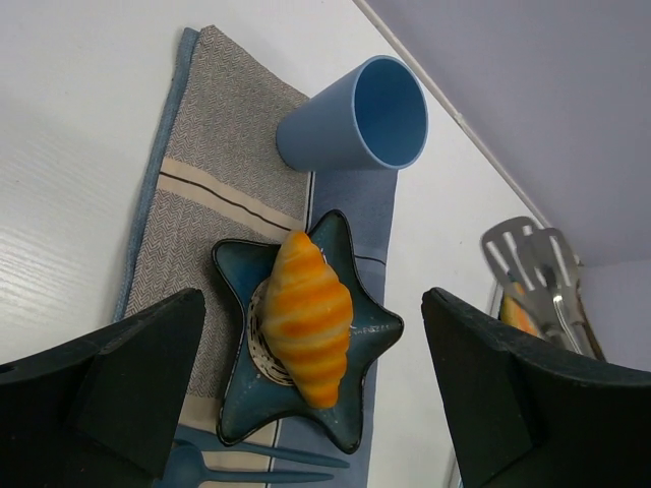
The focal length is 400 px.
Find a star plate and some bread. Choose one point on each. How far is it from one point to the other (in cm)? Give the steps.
Star plate: at (260, 397), depth ≈ 31.9 cm
Bread: at (308, 305), depth ≈ 30.4 cm
Offset across the image ≈ 8.5 cm
Depth offset = 31.9 - 30.4 = 1.5 cm
Distance = sqrt(offset across the image^2 + depth offset^2) = sqrt(8.5^2 + 1.5^2) = 8.6 cm
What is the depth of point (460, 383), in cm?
11.3
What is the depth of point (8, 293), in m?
0.24
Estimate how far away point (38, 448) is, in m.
0.07
